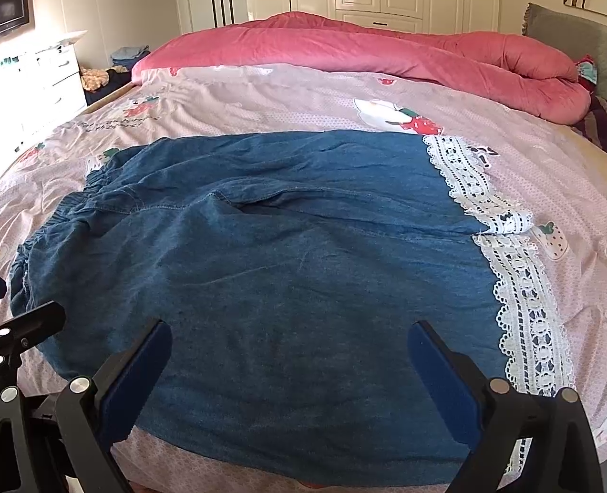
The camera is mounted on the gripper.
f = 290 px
Operator: Compared to the point at (240, 241), how much farther from the lens is the point at (137, 73)? Answer in mm.
Robot: ~548 mm
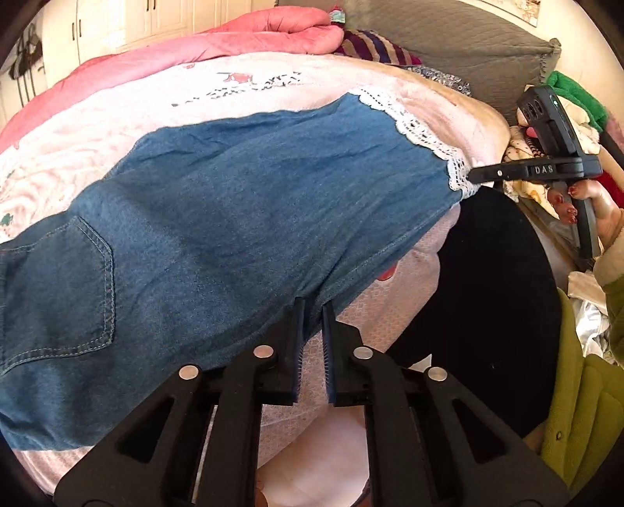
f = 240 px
Operator: Compared to the point at (346, 300), how much farther from the lens is the point at (409, 304)? Answer in mm.
Robot: ~49 mm
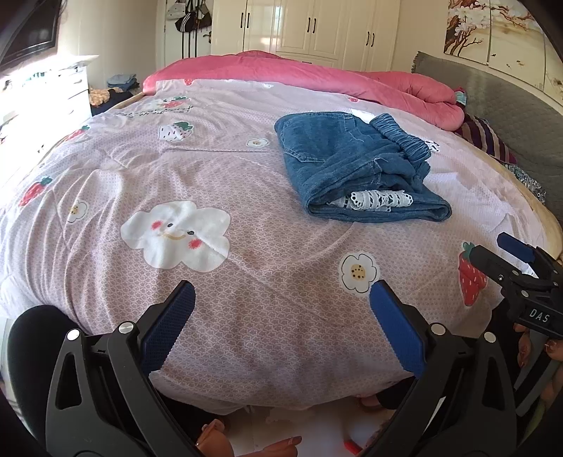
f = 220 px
Operator: Compared to the point at (260, 273), how much farther from the lens is the point at (126, 97)? Answer in mm.
Robot: ~1002 mm
